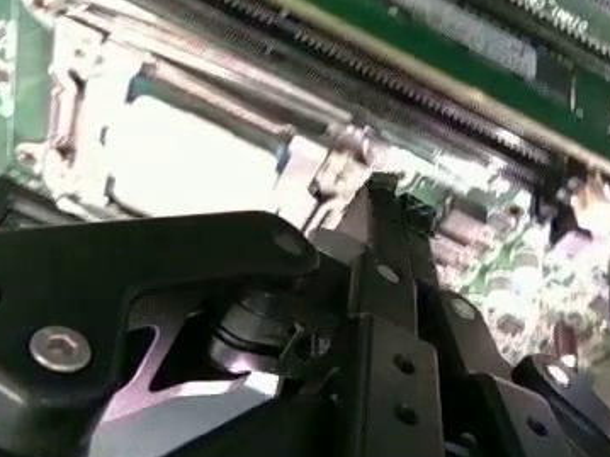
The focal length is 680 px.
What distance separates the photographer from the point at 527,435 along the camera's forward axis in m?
0.085

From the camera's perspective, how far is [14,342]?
0.231 feet

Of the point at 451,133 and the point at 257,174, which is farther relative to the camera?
the point at 257,174

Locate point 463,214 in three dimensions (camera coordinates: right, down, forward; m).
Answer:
(0.040, -0.003, 0.170)

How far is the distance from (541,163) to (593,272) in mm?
43

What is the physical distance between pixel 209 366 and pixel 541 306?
0.121 meters

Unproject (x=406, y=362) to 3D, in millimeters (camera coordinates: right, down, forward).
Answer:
(14, 18, 91)

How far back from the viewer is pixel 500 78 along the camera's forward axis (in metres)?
0.118

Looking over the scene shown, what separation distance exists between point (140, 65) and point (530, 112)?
93 millimetres

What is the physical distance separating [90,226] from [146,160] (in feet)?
0.303

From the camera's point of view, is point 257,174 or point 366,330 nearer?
point 366,330

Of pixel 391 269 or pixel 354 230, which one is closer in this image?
pixel 391 269

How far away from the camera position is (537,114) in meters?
0.116

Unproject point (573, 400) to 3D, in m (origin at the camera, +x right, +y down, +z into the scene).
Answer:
(0.046, 0.029, 0.111)

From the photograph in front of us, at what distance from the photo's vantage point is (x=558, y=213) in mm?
152

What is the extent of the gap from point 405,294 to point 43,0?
11.3 centimetres

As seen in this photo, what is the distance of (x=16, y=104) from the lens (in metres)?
0.191

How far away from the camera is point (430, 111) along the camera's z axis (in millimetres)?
155

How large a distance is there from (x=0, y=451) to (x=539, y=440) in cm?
6.4

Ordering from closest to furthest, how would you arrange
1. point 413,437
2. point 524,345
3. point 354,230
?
1. point 413,437
2. point 354,230
3. point 524,345

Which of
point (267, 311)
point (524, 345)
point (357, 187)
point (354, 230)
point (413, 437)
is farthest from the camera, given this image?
point (524, 345)

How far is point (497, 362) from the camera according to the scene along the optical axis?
11.2 cm

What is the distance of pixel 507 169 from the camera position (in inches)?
6.24
